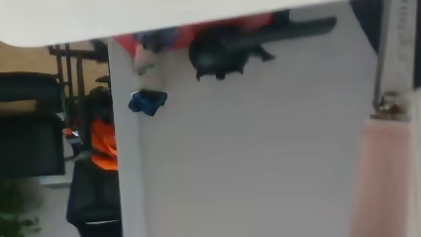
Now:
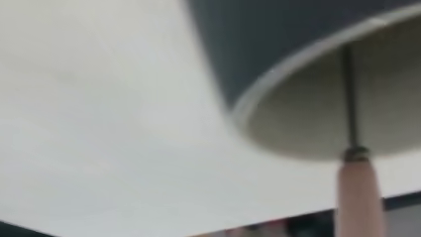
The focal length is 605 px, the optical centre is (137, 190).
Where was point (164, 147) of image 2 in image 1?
out of view
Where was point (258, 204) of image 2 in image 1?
[182, 3]
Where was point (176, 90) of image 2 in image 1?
out of view
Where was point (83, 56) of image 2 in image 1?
out of view
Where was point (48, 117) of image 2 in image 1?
out of view
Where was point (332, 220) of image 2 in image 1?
[235, 48]
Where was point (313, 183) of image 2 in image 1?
out of view
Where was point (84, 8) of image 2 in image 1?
out of view
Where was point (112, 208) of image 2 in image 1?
out of view
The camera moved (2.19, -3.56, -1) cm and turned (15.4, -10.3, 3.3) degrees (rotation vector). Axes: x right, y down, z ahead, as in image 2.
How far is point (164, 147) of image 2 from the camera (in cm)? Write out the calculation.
In image 1: out of view, so can't triangulate
Estimated depth ~ 38.2 cm
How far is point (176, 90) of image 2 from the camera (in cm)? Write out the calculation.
In image 1: out of view, so can't triangulate
Estimated depth ~ 30.8 cm
